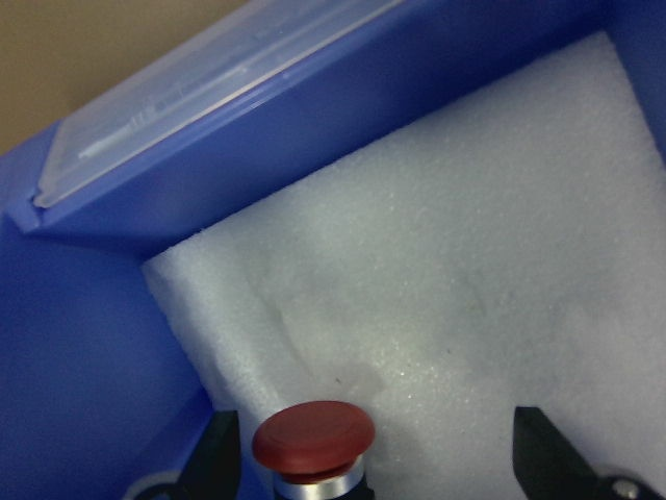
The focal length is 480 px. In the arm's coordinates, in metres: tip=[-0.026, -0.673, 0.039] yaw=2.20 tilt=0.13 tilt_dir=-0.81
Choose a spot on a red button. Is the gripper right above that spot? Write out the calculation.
Red button: at (313, 438)
Going straight down, the gripper lands at: (373, 425)
Gap right in the image ≈ -0.015 m
Gap up in the image ≈ 0.006 m (measured in the arm's xy plane; from this camera angle, the point appears below the landing spot)
Image right, in the arm's axes = (cos(yaw), sin(yaw)) = (cos(2.20), sin(2.20)) = (-0.589, 0.808)
Image up, in the arm's axes = (-sin(yaw), cos(yaw)) = (-0.808, -0.589)
Move = gap right × image right + gap up × image up = -0.015 × (-0.589, 0.808) + 0.006 × (-0.808, -0.589) = (0.004, -0.016) m
Goal = tip + move = (-0.026, -0.673) + (0.004, -0.016) = (-0.022, -0.689) m
Distance to move = √(0.004² + (-0.016)²) = 0.016 m
Lined up (within 0.02 m)? 0.016 < 0.02, so yes
